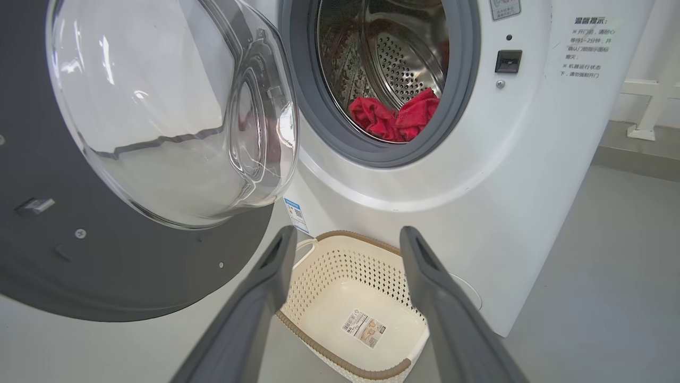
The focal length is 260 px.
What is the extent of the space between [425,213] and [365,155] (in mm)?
142

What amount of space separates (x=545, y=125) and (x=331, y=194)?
0.373 metres

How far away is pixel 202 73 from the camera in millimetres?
236

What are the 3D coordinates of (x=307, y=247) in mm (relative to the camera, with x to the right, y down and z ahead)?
(-67, 70, 548)

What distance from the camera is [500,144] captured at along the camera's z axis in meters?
0.291

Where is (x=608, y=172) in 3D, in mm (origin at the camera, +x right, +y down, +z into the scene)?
(866, -137, 801)

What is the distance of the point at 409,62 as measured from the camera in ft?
2.102

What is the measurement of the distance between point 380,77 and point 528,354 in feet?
2.315

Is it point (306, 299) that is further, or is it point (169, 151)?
point (306, 299)

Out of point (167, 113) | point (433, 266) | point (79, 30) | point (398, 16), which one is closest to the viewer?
point (433, 266)

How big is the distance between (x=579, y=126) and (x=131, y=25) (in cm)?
37.9

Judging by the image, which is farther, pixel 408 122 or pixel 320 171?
pixel 320 171

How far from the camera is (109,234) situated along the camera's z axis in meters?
0.194

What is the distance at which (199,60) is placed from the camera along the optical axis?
232 mm

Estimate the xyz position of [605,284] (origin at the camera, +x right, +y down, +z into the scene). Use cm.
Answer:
(55.8, 14.6, 52.0)

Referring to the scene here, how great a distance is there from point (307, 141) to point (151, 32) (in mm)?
339

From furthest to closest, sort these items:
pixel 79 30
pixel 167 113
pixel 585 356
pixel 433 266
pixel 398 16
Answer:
pixel 398 16
pixel 585 356
pixel 167 113
pixel 79 30
pixel 433 266

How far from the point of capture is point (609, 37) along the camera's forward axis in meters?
0.184

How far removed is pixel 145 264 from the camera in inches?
8.90

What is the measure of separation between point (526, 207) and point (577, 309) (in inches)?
14.50

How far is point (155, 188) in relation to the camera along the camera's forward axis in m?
0.220

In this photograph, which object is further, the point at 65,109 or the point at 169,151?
the point at 169,151

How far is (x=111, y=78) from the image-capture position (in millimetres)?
180
